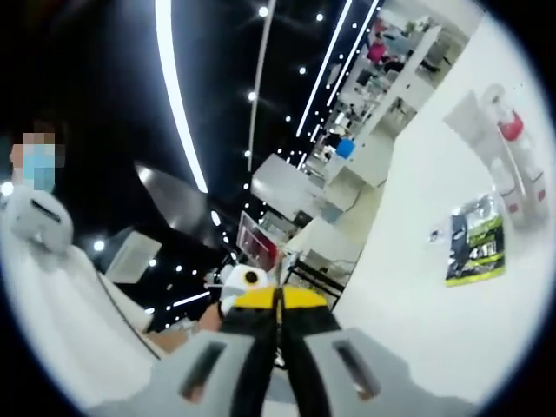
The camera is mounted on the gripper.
In this picture, how far from the camera is the spot at x=138, y=188?

204 cm

Give the depth of the spot at x=234, y=170 relative to the camera.

425 cm

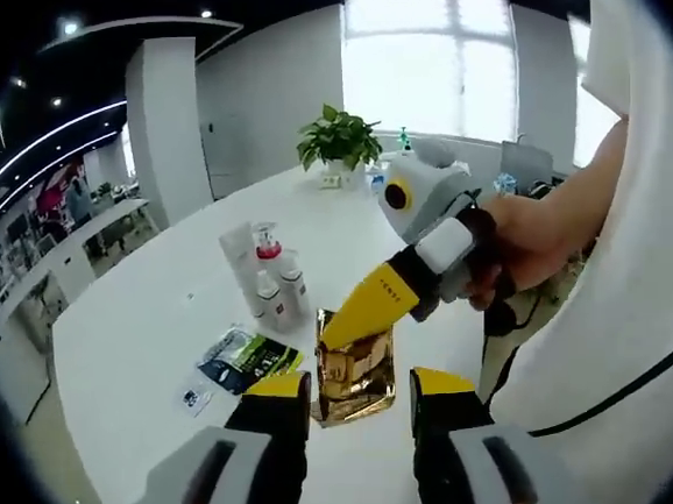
In this picture, how far from the camera is the spot at x=333, y=413?

10 cm

Give the depth of the spot at x=225, y=109 relative to the camera.

266 cm

